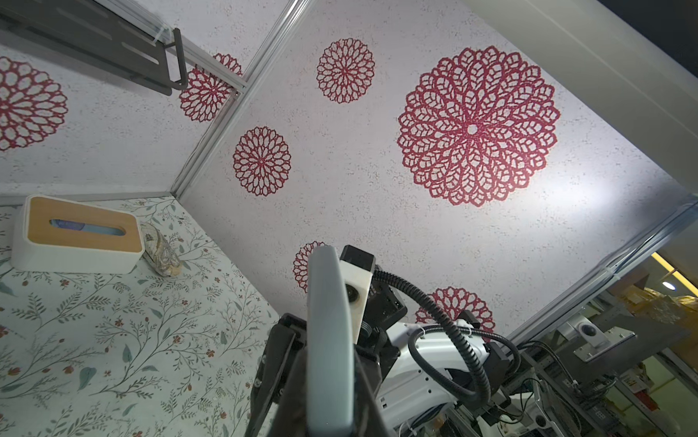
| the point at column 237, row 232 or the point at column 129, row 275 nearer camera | The point at column 129, row 275. |
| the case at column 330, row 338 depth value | 6.8 cm. |
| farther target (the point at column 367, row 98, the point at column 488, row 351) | The point at column 367, row 98. |
